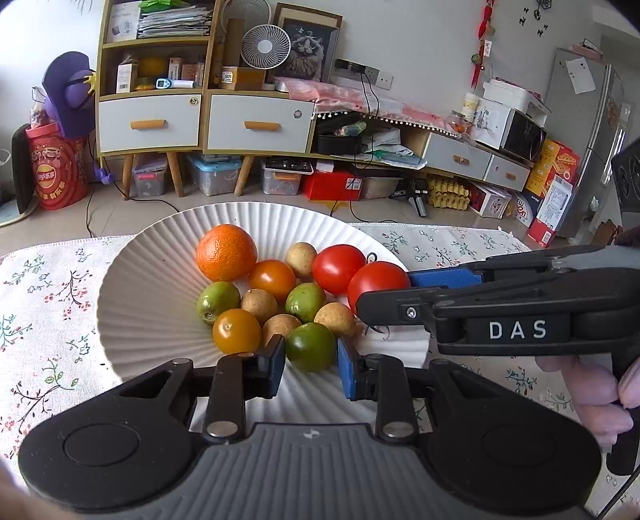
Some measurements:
what is distance of the surface at (257, 159) to the camera
Report lengths in cm. Answer: 108.8
what depth is the surface at (334, 257) at
Report lengths in cm. Answer: 19.8
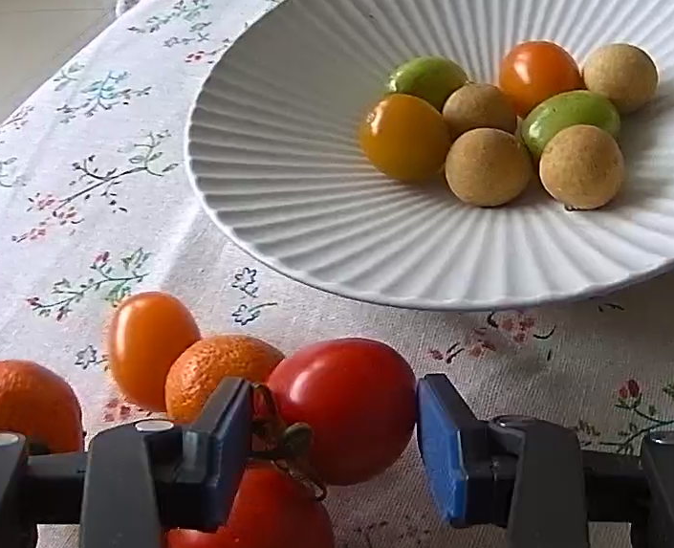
what is distance of the surface at (97, 345) to the camera
Report lengths in cm. Answer: 24.1
what depth is the surface at (31, 239) at
Report lengths in cm. Answer: 29.1
